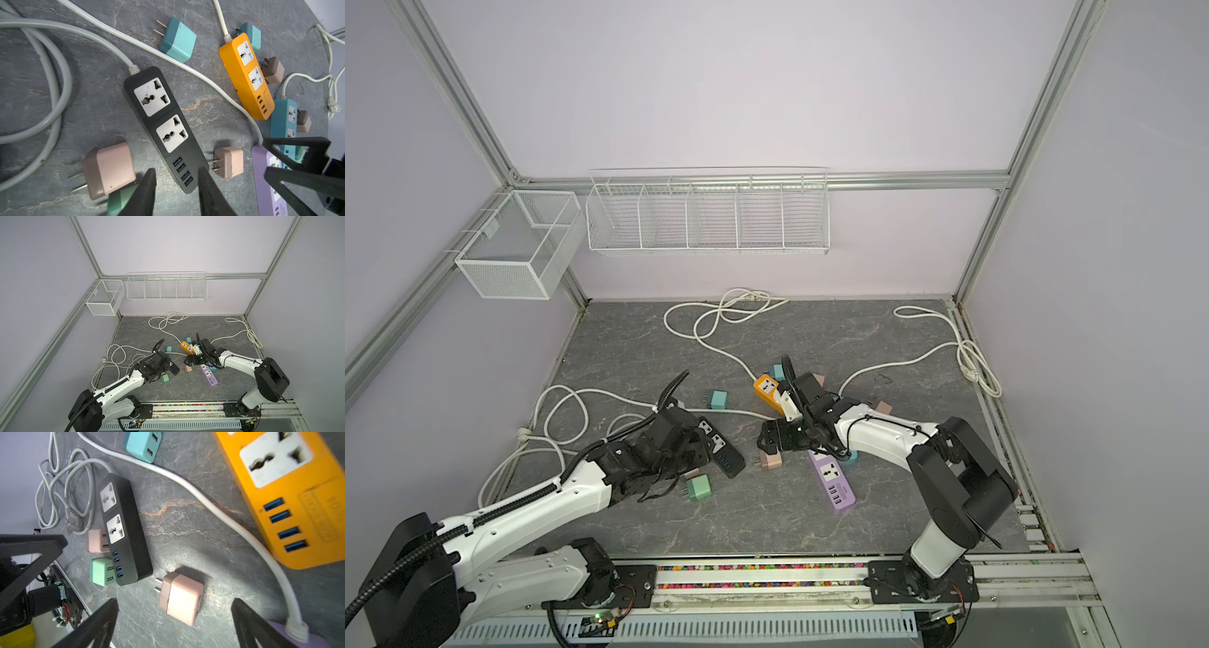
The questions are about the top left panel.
<question>Along the gripper's forward direction, how far do the fingertips have left to the green plug at (115, 203)? (Unit: meters) Return JSON.</question>
<answer>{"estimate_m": 0.013}</answer>
<question>What is the projected distance from the fingertips to the teal strip at (283, 120) along the approach direction? (Unit: meters) Return JSON.</question>
<answer>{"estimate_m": 0.169}</answer>
<question>Please report the distance between the lens and the orange strip at (246, 74). (Unit: meters) Return JSON.</question>
<answer>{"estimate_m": 0.218}</answer>
<question>Quick one: depth of the black socket strip at (162, 115)? (Unit: meters) Return JSON.</question>
<answer>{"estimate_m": 0.149}</answer>
<question>For a straight-on approach to the black socket strip at (162, 115), what lateral and vertical repositioning does the gripper need first? (Unit: meters) Return JSON. Use signs: + is right and up.</question>
<answer>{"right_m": -0.013, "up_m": 0.011}</answer>
<question>What lateral and vertical jog brings the TCP onto the line toward the orange strip at (246, 74)? (Unit: meters) Return JSON. Count right and up as positive.</question>
<answer>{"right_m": 0.132, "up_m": 0.037}</answer>
<question>Which direction, left or right, aligns the end effector with the teal strip at (283, 120)? Return JSON.</question>
<answer>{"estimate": "right"}</answer>
<question>For alignment with the green plug at (115, 203), is a rightward move of the end effector required? Return JSON.</question>
<answer>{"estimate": false}</answer>
